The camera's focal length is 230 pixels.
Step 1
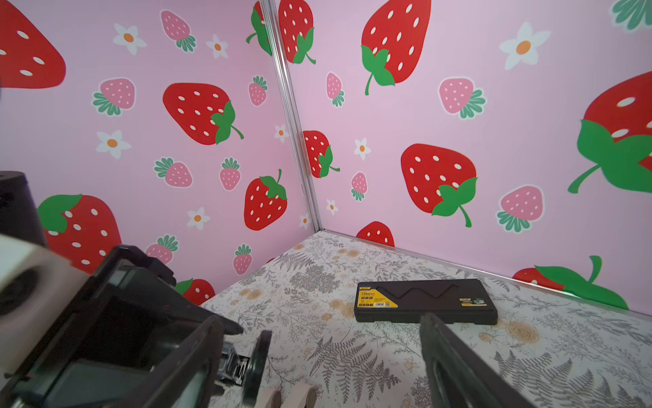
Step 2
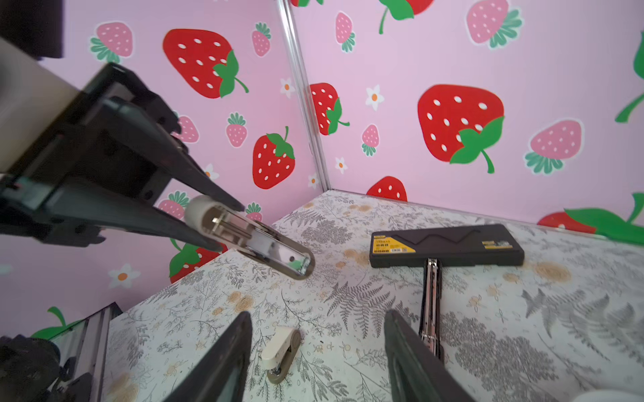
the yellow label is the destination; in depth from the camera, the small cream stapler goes farther
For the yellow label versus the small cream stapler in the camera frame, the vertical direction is up.
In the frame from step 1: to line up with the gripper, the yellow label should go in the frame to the left.
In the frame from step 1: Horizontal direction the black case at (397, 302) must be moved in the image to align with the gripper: left.
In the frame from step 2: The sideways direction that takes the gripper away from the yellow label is left.
